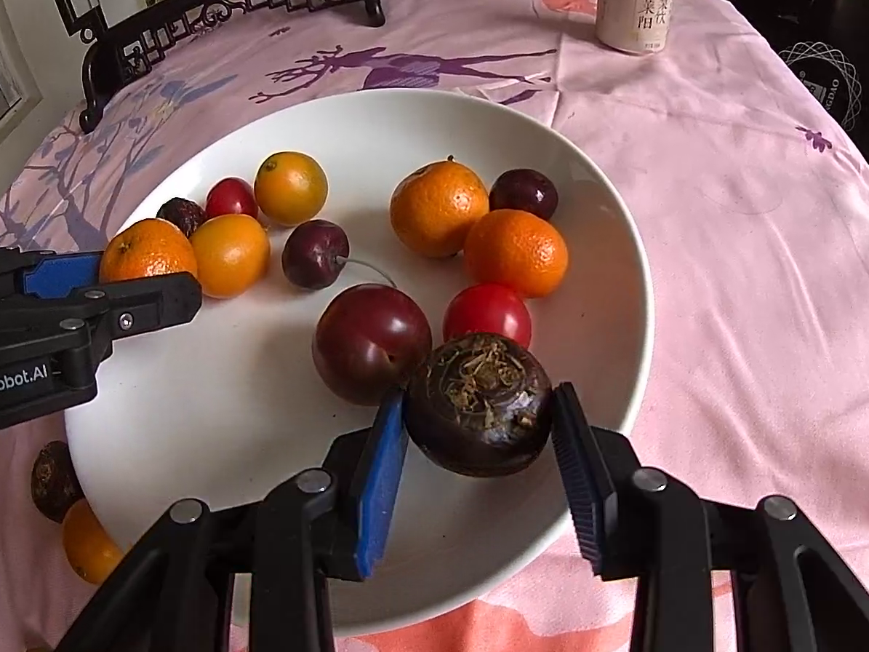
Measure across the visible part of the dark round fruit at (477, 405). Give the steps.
True size ~ 3.7 cm
Edges: (475, 476), (480, 333)
Size in the image = sqrt((480 - 475)**2 + (476 - 333)**2) = 143 px
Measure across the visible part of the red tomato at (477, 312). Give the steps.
True size ~ 2.7 cm
Edges: (447, 310), (530, 317)
Size in the image = sqrt((530 - 447)**2 + (317 - 310)**2) = 83 px
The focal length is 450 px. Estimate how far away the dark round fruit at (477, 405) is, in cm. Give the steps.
Distance from the camera = focal length * true size / size in the image = 450 * 3.7 / 143 = 11.6 cm
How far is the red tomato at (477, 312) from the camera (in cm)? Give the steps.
Distance from the camera = focal length * true size / size in the image = 450 * 2.7 / 83 = 14.6 cm
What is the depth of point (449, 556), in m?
0.109
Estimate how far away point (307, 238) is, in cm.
17.0
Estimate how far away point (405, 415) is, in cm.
11.1
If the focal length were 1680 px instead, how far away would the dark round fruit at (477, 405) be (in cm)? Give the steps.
Distance from the camera = focal length * true size / size in the image = 1680 * 3.7 / 143 = 43.5 cm
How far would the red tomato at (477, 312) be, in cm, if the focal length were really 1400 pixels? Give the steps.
Distance from the camera = focal length * true size / size in the image = 1400 * 2.7 / 83 = 45.5 cm
